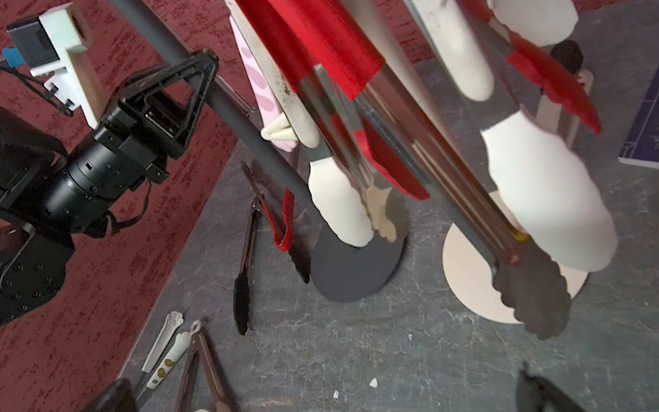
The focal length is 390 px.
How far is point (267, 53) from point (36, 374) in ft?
2.537

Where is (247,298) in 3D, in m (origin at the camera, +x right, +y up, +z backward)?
(-0.127, -0.131, -0.612)

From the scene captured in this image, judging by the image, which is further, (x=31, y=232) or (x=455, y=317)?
(x=455, y=317)

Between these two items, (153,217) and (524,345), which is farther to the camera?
(153,217)

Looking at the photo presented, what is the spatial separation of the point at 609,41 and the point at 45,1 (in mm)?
899

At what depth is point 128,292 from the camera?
0.811 meters

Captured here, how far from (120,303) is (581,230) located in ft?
2.756

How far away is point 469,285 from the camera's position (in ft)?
1.366

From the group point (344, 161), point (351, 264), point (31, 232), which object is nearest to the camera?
point (344, 161)

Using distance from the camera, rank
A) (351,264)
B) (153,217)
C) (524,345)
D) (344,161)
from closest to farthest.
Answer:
(344,161), (524,345), (351,264), (153,217)

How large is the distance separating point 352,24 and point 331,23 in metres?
0.010

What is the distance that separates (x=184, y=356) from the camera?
2.101ft

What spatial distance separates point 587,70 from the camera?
0.451 m

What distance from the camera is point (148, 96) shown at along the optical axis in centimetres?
31.8

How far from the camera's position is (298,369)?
1.627 feet

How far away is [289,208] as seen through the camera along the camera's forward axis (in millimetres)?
615

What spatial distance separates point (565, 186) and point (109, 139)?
1.042 ft

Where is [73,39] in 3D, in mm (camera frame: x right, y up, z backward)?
(-196, 118, -289)

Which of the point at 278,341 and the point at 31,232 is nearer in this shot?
the point at 31,232

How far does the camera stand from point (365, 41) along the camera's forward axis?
16.9 centimetres

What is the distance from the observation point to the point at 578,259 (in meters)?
0.190

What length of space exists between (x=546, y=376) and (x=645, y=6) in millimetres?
414

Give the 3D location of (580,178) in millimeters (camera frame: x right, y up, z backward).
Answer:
(106, 11, -168)
